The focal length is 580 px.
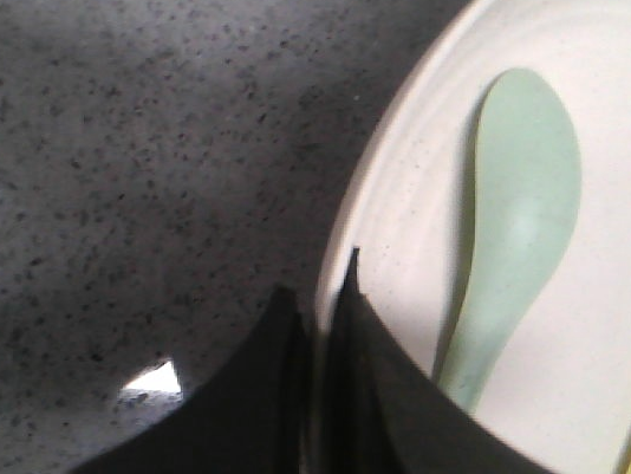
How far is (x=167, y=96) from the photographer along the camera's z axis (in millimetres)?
180

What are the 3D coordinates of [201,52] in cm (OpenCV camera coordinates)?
(-3.7, -5.9, 18.4)

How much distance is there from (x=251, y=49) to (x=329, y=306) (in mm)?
108

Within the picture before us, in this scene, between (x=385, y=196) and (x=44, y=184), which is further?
(x=44, y=184)

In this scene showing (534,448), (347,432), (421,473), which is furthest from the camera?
(534,448)

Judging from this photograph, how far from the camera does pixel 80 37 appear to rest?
17.0 centimetres

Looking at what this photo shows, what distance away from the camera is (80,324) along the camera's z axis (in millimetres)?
173

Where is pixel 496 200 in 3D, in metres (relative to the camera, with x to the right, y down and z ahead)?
(0.054, -0.011, 0.172)

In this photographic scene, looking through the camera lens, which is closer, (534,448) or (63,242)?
(63,242)

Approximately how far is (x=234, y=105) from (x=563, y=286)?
0.402 feet

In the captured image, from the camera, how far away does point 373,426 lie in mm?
76

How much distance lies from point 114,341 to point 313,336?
3.31 inches

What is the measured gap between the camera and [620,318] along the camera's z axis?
20.3 cm

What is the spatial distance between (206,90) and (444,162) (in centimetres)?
8.0

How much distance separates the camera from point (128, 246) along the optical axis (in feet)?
0.58

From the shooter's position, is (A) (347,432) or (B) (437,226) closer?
(A) (347,432)

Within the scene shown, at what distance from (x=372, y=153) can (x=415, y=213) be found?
4.3cm

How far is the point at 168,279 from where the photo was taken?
0.595 feet

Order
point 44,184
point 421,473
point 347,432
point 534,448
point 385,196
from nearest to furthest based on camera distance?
point 421,473 → point 347,432 → point 385,196 → point 44,184 → point 534,448

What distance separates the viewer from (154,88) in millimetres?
179

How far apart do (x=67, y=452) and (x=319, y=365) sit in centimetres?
9.9

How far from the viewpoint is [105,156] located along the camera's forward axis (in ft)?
0.57

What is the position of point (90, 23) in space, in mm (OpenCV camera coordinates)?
(-67, -64, 171)
